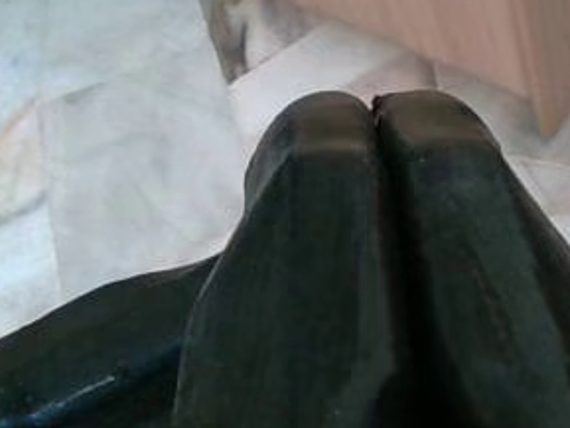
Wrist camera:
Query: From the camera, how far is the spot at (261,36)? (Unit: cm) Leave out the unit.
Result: 120.9
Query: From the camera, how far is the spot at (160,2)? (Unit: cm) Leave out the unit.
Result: 132.0
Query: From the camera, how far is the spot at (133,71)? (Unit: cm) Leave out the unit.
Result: 128.3
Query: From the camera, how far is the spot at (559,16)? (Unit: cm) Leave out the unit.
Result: 80.5
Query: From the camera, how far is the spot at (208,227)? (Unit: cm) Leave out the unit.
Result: 111.6
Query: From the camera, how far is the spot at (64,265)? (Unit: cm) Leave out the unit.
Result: 118.8
